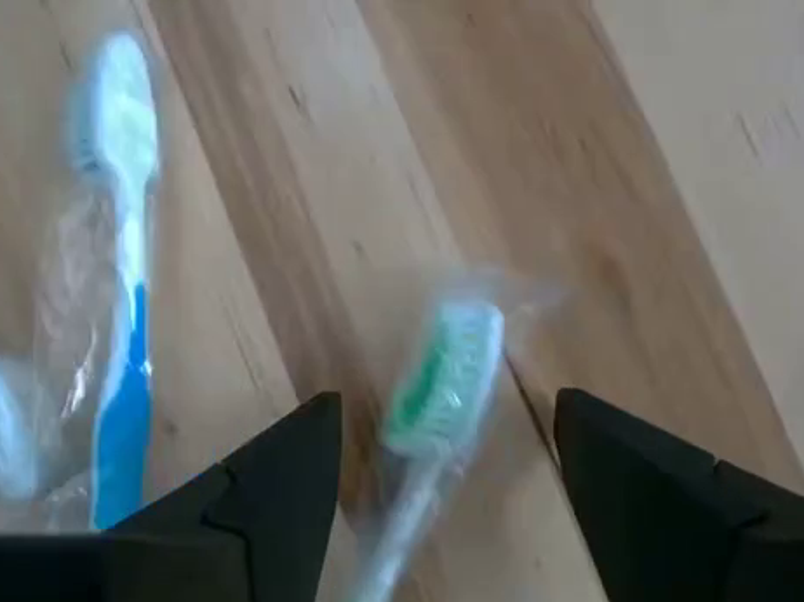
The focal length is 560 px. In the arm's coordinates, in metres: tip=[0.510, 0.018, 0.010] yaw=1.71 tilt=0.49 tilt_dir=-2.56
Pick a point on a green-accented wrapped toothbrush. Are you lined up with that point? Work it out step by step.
Green-accented wrapped toothbrush: pixel (428, 427)
Where the gripper would land: (461, 407)
Offset right in the picture ≈ -0.007 m
Offset up in the picture ≈ -0.004 m
Picture right, in the arm's axes = (cos(yaw), sin(yaw)) = (cos(1.71), sin(1.71)) = (-0.139, 0.990)
Picture up, in the arm's axes = (-sin(yaw), cos(yaw)) = (-0.990, -0.139)
Move = offset right * picture right + offset up * picture up = -0.007 * (-0.139, 0.990) + (-0.004) * (-0.990, -0.139) = (0.005, -0.006) m
New position = tip + move = (0.510, 0.018) + (0.005, -0.006) = (0.515, 0.012) m
Length of the move = sqrt(0.005^2 + (-0.006)^2) = 0.008 m
Lined up (within 0.02 m)? 0.008 < 0.02, so yes
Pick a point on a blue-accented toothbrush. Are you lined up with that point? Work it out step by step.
Blue-accented toothbrush: pixel (122, 348)
Where the gripper would land: (461, 407)
Offset right in the picture ≈ -0.073 m
Offset up in the picture ≈ 0.012 m
Picture right, in the arm's axes = (cos(yaw), sin(yaw)) = (cos(1.71), sin(1.71)) = (-0.139, 0.990)
Picture up, in the arm's axes = (-sin(yaw), cos(yaw)) = (-0.990, -0.139)
Move = offset right * picture right + offset up * picture up = -0.073 * (-0.139, 0.990) + 0.012 * (-0.990, -0.139) = (-0.002, -0.074) m
New position = tip + move = (0.510, 0.018) + (-0.002, -0.074) = (0.508, -0.056) m
Length of the move = sqrt((-0.002)^2 + (-0.074)^2) = 0.074 m
Lined up (within 0.02 m)? 0.074 >= 0.02, so no
